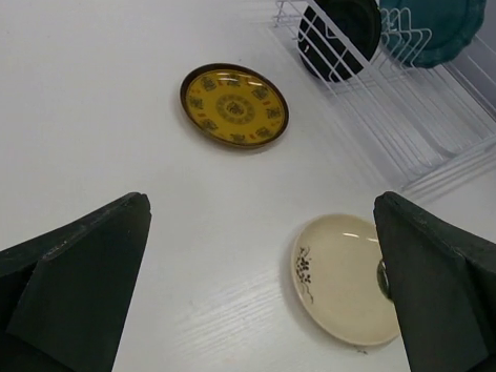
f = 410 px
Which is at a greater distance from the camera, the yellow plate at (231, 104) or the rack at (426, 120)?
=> Looks like the rack.
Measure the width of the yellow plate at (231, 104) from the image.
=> It's about 14.9 cm across.
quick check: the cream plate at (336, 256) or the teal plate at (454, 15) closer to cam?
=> Closer: the cream plate
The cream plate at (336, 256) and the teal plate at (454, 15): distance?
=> Approximately 48.5 cm.
